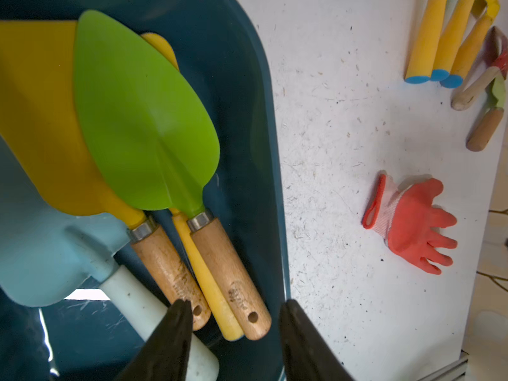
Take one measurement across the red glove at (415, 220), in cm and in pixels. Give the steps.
Physical size ≈ 12.1 cm
Opposite edges: (401, 256), (433, 178)
Apparent size = sqrt((433 - 401)^2 + (256 - 178)^2) = 84 px
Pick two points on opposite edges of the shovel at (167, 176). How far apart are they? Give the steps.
Physical size ≈ 6.5 cm
Opposite edges: (125, 200), (219, 149)
Apparent size = sqrt((219 - 125)^2 + (200 - 149)^2) = 107 px
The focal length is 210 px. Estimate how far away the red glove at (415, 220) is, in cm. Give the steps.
Depth = focal length * physical size / apparent size = 210 * 12.1 / 84 = 30.2 cm
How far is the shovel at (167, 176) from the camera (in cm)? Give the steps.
Depth = focal length * physical size / apparent size = 210 * 6.5 / 107 = 12.8 cm
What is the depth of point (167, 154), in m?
0.129
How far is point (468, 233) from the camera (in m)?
0.430
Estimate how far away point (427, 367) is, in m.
0.406
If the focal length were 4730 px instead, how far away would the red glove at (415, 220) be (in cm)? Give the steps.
Depth = focal length * physical size / apparent size = 4730 * 12.1 / 84 = 681.3 cm
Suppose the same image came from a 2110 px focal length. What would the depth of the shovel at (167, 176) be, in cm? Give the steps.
Depth = focal length * physical size / apparent size = 2110 * 6.5 / 107 = 128.2 cm
